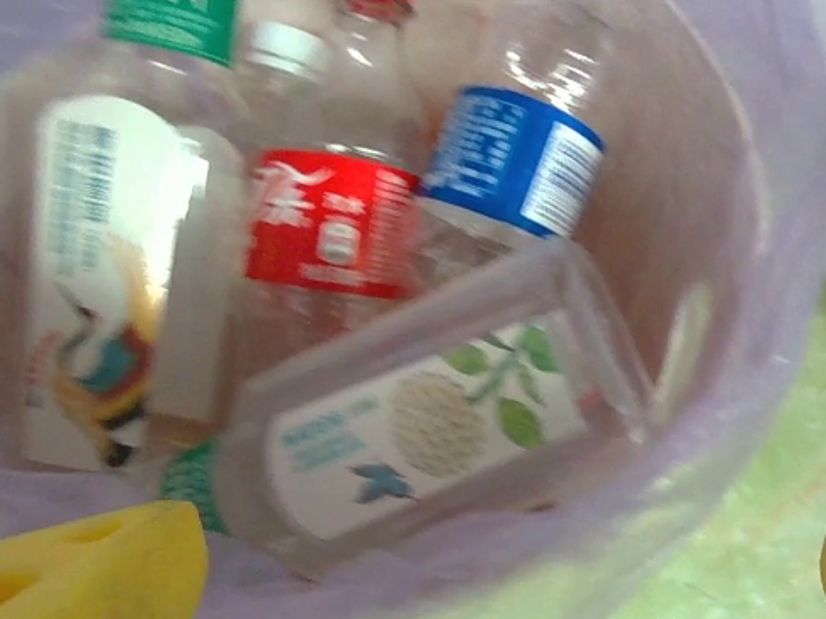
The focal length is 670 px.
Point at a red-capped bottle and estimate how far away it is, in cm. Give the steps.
Position in the image: (337, 181)
Edges: (263, 152), (416, 173)
Size in pixels = √((416 - 263)² + (173 - 152)²) = 154 px
Physical size ≈ 5.2 cm
Depth = focal length × physical size / size in pixels = 670 × 5.2 / 154 = 22.6 cm
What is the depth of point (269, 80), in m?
0.238
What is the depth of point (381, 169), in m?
0.226
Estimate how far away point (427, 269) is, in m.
0.224
